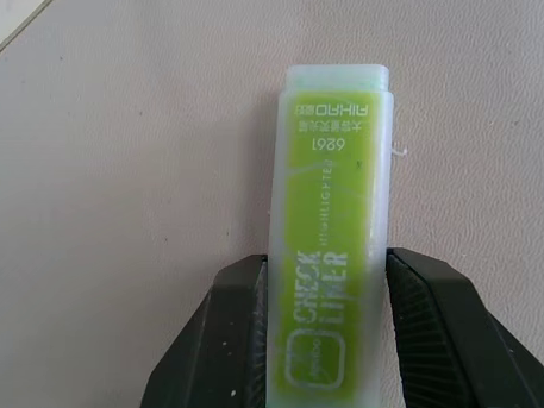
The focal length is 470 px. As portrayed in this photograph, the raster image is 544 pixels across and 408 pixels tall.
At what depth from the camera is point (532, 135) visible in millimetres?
102

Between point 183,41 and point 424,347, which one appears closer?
point 424,347

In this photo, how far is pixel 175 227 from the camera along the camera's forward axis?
0.12 metres

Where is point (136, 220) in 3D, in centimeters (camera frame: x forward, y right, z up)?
(11.7, -3.3, -0.4)

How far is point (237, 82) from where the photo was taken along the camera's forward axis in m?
0.12

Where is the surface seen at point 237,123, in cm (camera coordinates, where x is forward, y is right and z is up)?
(11.7, -0.8, 2.0)

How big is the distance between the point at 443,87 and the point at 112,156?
0.272ft

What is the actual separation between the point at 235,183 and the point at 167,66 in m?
0.04

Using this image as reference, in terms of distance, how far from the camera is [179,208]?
0.379 feet

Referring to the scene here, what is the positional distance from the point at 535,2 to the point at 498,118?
0.03 metres

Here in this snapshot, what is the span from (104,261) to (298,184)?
0.06 m

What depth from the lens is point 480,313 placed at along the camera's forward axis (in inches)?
2.61

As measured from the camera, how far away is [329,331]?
8.7cm

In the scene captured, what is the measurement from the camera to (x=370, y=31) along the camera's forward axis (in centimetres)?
11.4

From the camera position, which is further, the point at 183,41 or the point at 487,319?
the point at 183,41

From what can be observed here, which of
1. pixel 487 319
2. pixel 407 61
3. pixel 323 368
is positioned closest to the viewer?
pixel 487 319

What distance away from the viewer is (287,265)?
91 millimetres
